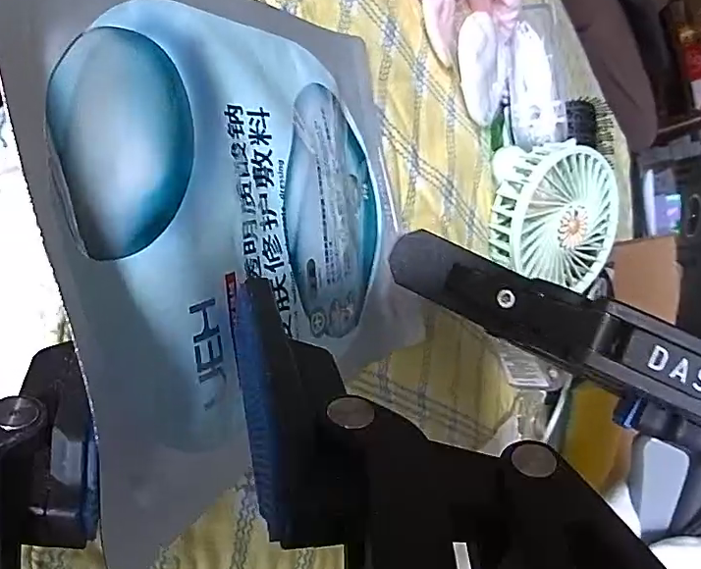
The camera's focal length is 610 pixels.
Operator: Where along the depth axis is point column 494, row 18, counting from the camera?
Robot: 302mm.
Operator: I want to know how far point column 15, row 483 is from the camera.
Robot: 69mm.
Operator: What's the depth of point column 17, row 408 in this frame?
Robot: 78mm.
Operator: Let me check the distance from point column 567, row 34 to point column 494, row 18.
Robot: 346mm.
